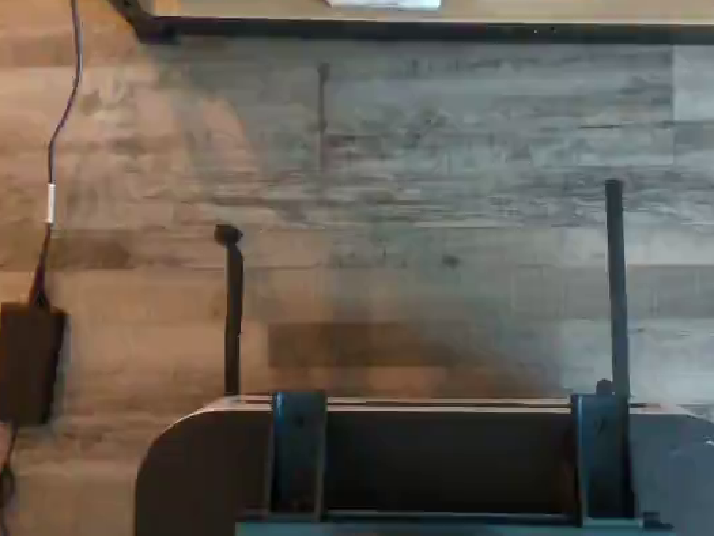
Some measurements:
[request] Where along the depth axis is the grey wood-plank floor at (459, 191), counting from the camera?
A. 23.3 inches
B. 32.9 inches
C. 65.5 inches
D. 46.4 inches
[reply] D
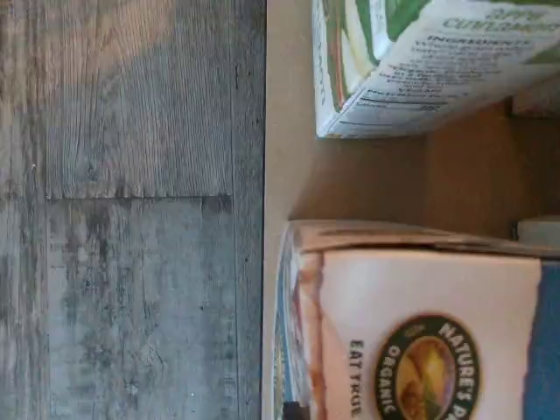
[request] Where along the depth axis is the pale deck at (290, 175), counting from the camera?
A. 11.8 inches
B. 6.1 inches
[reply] A
